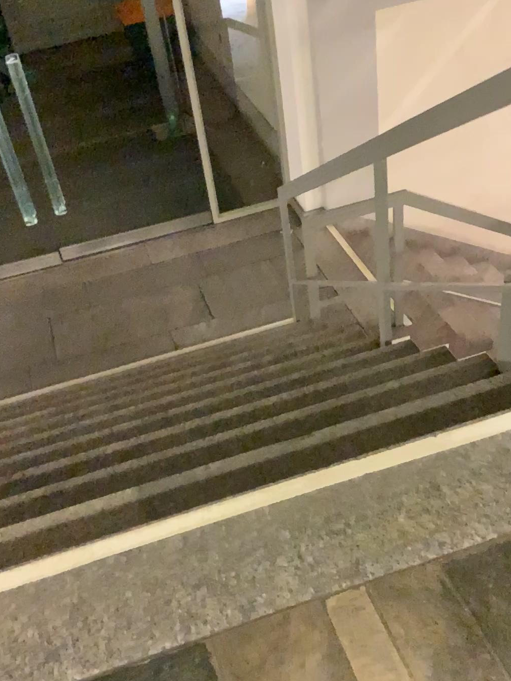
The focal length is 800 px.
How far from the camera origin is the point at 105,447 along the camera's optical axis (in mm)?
2655

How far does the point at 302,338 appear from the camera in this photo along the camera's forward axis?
159 inches

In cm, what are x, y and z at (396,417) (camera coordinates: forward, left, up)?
(218, -39, -21)

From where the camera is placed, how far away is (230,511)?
1755mm

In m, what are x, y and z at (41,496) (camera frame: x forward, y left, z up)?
(2.27, 0.61, -0.44)

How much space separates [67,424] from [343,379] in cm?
118

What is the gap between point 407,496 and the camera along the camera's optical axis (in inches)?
68.5

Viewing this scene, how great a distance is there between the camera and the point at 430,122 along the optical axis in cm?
233

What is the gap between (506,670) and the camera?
1.39m

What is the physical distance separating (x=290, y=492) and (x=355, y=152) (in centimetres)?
148

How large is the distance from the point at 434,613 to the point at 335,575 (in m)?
0.21

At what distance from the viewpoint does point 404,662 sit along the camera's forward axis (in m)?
1.42

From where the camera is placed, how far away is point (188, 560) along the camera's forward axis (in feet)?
5.53

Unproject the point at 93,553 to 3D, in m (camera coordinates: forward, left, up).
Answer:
(1.72, 0.35, -0.46)

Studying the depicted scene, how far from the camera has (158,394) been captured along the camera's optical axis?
3.40 metres
